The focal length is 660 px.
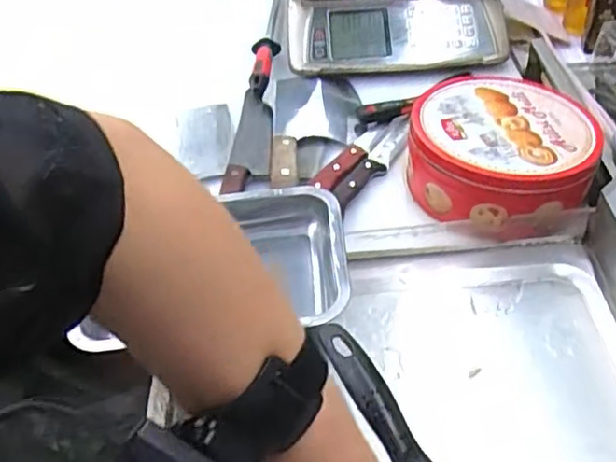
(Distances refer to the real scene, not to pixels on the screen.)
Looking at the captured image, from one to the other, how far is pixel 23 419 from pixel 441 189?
2.653ft

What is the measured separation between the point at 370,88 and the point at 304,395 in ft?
2.619

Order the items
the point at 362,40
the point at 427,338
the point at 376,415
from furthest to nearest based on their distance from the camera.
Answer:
the point at 362,40
the point at 427,338
the point at 376,415

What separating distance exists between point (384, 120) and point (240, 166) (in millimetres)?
213

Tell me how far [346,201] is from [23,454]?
0.754 m

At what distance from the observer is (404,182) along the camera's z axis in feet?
2.704

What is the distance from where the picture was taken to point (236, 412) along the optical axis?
30.7 cm

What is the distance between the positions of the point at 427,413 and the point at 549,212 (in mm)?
265

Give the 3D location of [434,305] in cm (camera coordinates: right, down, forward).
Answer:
(13.7, 8.0, 70.6)

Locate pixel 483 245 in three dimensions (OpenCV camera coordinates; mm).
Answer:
(201, 16, 742)

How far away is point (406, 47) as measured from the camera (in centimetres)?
98.4

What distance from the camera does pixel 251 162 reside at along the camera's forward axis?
34.58 inches

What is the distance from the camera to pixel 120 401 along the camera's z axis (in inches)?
46.04

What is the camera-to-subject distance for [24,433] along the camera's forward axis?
3.757 feet

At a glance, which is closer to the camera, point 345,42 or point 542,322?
point 542,322

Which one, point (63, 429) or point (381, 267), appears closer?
point (381, 267)

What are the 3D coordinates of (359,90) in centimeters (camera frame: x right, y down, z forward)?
(8.4, -22.8, 105.5)

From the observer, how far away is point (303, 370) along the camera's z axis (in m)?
0.317

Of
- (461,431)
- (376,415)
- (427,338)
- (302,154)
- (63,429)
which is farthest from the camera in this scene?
(63,429)

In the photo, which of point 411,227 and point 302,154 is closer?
point 411,227

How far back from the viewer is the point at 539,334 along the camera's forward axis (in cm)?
66.9

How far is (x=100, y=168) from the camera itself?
0.270m

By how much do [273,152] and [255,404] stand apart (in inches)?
22.37
